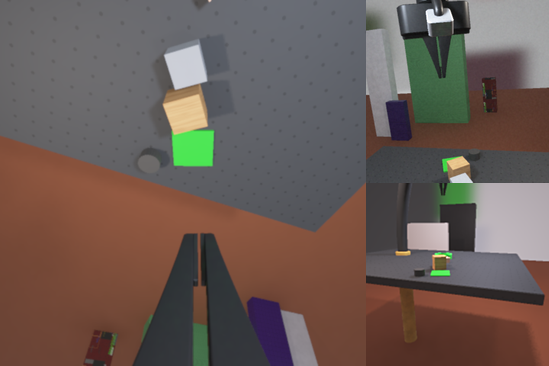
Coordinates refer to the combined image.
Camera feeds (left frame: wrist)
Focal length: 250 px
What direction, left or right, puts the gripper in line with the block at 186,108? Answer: Left.
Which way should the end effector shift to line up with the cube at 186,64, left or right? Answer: Left.
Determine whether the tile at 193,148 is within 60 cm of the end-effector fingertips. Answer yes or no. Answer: Yes.
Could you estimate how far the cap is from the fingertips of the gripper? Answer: Around 28.6 cm.
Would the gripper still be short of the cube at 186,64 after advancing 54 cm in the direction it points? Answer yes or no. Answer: No.
